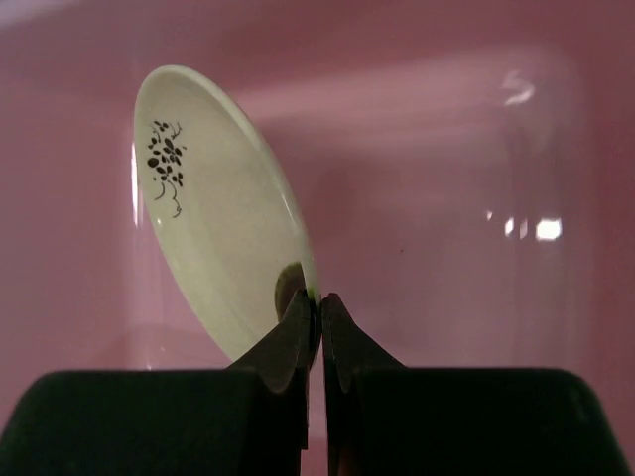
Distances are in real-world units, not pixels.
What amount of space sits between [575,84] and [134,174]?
0.34m

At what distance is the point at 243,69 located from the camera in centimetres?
29.1

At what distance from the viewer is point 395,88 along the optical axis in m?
0.25

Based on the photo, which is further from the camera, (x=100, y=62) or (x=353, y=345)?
(x=100, y=62)

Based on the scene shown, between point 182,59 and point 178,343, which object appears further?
point 178,343

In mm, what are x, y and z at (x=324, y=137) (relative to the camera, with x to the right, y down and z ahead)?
(0, -74, 274)

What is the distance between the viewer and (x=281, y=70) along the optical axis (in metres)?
0.28

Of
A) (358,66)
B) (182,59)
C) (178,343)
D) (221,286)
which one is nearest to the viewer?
(221,286)

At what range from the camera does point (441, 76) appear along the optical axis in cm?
23.7

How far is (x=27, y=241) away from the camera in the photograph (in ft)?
0.98

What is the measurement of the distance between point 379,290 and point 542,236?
105 mm

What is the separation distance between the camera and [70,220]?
0.32m

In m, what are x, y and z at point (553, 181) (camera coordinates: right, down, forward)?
(0.128, -0.034, 0.217)

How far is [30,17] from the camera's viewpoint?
0.738ft

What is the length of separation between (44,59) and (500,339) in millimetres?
339

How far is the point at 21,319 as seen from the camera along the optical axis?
29.9cm

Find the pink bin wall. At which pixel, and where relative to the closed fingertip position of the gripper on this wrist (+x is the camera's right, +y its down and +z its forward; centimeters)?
(456, 198), offset (8.4, -4.9, 9.1)

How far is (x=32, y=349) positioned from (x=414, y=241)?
0.31 metres
